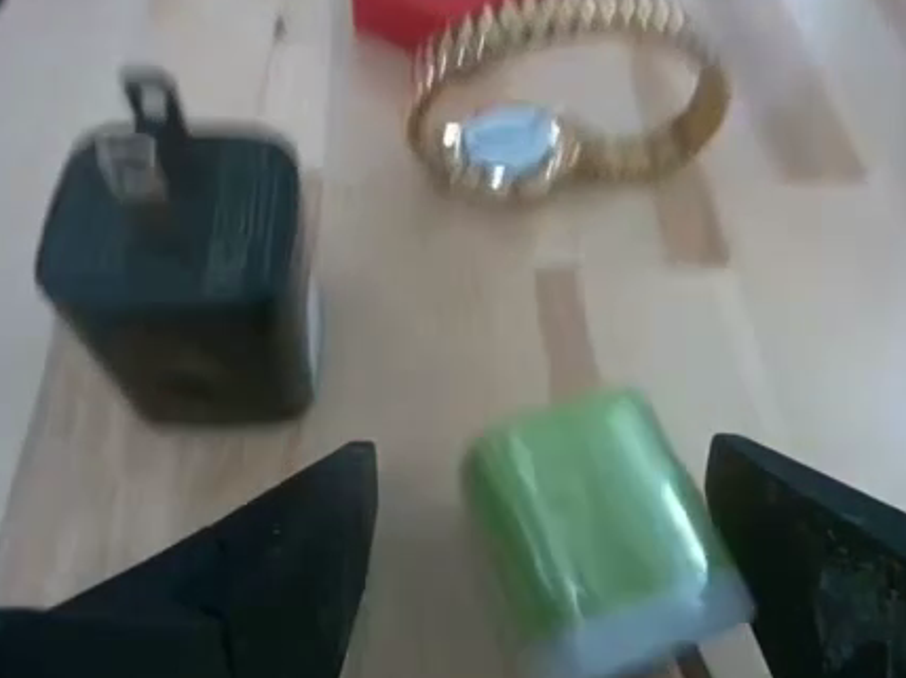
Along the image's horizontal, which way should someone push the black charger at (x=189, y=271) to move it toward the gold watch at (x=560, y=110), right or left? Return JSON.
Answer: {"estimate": "right"}
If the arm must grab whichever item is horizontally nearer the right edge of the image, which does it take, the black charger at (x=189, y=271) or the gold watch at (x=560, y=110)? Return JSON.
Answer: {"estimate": "the gold watch"}
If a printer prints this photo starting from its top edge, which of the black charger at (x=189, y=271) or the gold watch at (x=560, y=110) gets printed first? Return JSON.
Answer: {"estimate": "the gold watch"}
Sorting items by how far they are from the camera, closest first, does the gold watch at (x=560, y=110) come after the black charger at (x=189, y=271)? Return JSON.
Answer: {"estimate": "yes"}
